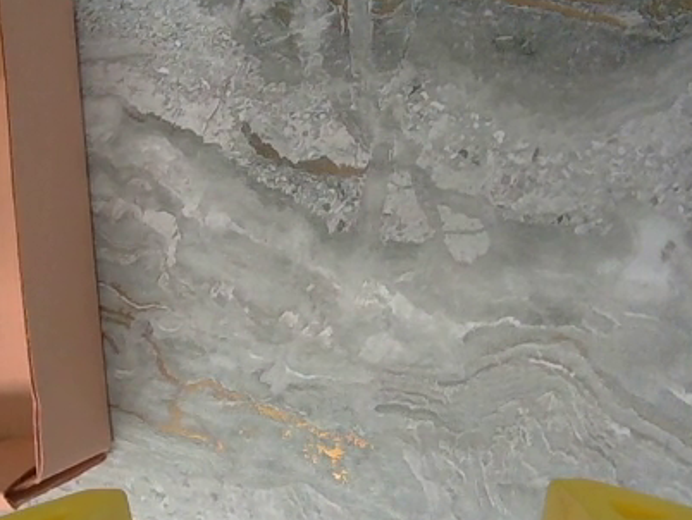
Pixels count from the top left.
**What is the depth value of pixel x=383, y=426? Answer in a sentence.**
Pixel x=383, y=426 sits about 7.4 in away.

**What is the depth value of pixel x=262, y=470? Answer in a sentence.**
Pixel x=262, y=470 sits about 7.7 in away.

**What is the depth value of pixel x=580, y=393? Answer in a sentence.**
Pixel x=580, y=393 sits about 6.8 in away.

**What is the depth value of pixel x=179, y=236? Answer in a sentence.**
Pixel x=179, y=236 sits about 8.1 in away.

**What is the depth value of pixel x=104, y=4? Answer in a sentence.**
Pixel x=104, y=4 sits about 8.4 in away.

